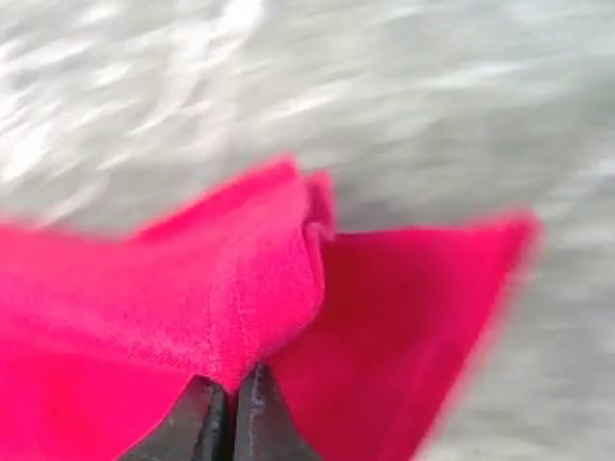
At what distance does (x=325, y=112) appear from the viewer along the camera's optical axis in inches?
14.39

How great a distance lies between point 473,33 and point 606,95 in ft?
0.213

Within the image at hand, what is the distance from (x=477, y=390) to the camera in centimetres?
33.7

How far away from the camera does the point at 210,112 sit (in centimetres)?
37.5

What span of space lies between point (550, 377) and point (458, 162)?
0.104 m

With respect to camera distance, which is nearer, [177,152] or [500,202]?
[500,202]

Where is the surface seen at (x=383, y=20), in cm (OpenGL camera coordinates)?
(3.5, 9.9, -36.7)

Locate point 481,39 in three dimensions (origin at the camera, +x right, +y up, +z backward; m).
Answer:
(0.079, 0.087, -0.358)

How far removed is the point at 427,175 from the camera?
1.160ft

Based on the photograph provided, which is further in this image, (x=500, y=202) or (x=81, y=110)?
(x=81, y=110)

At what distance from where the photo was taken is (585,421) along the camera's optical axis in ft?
1.076

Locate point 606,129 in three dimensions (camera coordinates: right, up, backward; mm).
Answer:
(131, 44, -344)

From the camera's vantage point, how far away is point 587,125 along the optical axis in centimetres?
34.5

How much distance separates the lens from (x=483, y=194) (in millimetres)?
349

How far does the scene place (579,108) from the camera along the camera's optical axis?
0.347 meters

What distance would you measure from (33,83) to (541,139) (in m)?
0.254

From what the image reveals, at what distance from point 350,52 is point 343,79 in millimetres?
13

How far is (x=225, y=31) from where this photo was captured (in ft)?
1.245

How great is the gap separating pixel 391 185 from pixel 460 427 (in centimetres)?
11.4

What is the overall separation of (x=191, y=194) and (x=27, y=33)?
0.420 feet

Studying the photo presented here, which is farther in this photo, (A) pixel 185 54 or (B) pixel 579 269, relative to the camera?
(A) pixel 185 54
